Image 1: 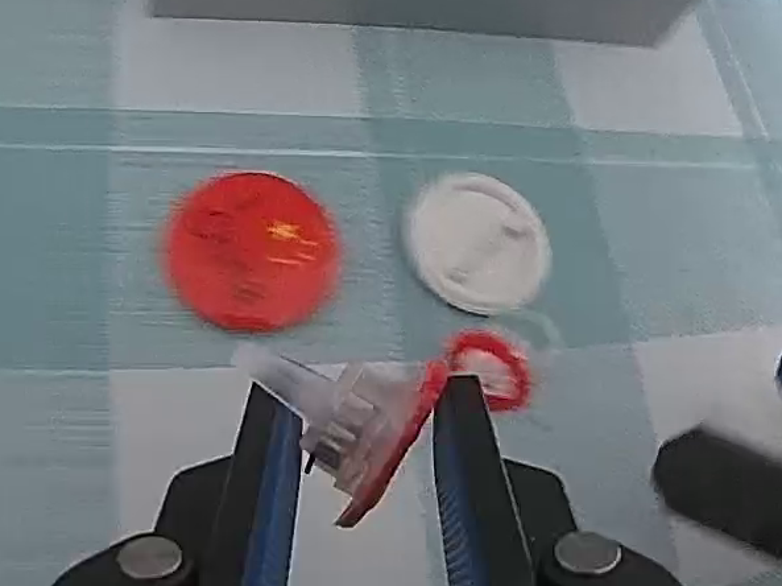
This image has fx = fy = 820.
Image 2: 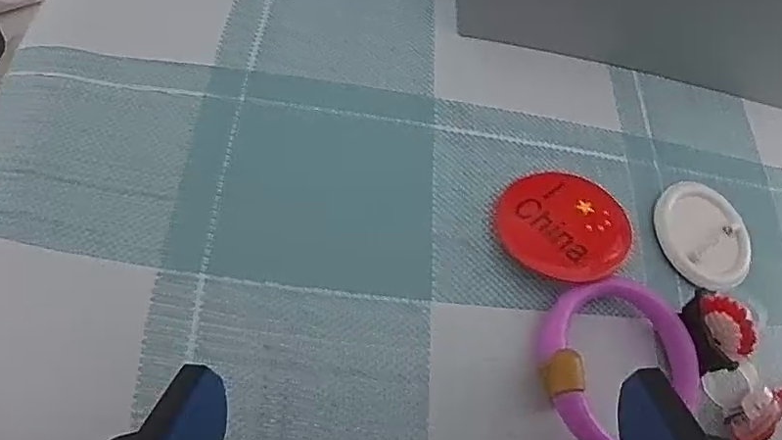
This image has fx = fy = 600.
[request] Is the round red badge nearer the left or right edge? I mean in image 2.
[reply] right
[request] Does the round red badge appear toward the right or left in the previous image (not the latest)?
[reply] left
